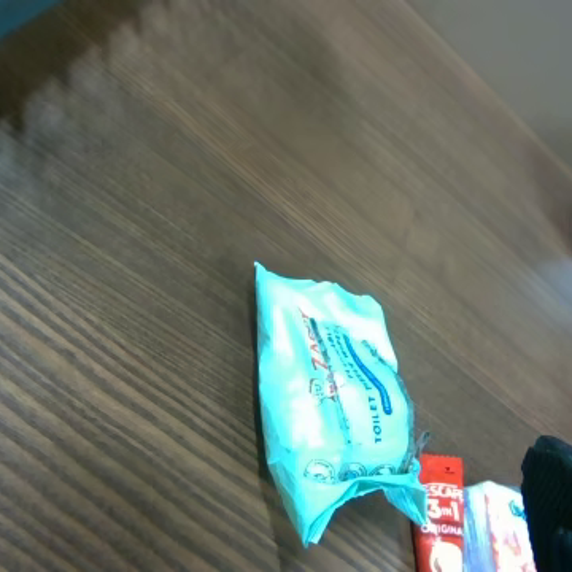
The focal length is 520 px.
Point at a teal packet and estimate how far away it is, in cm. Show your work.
Position in the image: (337, 405)
Endpoints: (261, 407), (403, 385)
Span in pixels = √((403 - 261)² + (407 - 385)²) = 144 px
Actual span ≈ 6.3 cm
Distance from the camera = focal length · actual span / span in pixels = 520 · 6.3 / 144 = 22.8 cm
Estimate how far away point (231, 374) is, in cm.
23.3
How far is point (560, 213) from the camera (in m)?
0.518
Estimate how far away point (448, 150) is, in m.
0.442
